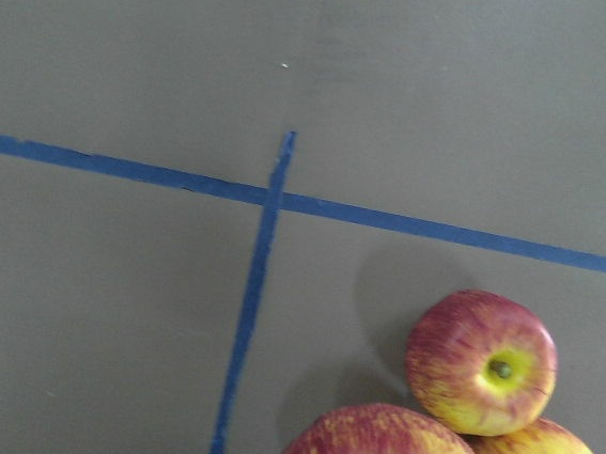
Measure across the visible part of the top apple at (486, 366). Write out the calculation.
Physical size ≈ 7.2 cm
Opposite edges: (421, 317), (542, 408)
Size in pixels = √((542 − 421)² + (408 − 317)²) = 151 px
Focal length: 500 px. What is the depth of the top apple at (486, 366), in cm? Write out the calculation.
Depth = focal length × physical size ÷ size in pixels = 500 × 7.2 ÷ 151 = 23.8 cm
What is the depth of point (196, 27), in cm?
27.5
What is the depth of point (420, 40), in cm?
29.1
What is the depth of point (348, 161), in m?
0.283
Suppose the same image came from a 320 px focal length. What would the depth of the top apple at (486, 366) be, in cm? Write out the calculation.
Depth = focal length × physical size ÷ size in pixels = 320 × 7.2 ÷ 151 = 15.3 cm
